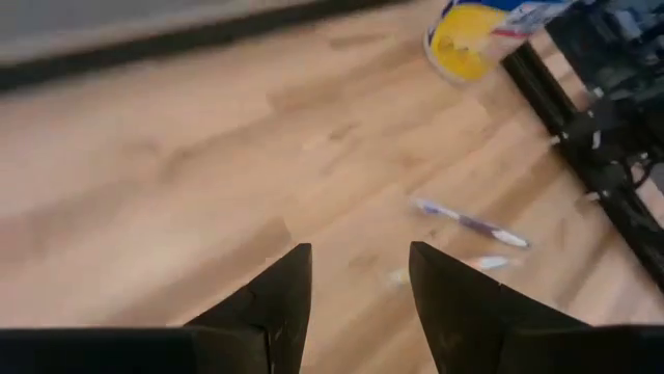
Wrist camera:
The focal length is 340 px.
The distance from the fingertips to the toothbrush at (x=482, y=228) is 357 millimetres.
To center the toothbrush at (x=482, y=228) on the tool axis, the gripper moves 175 millimetres to the right and 132 millimetres down.
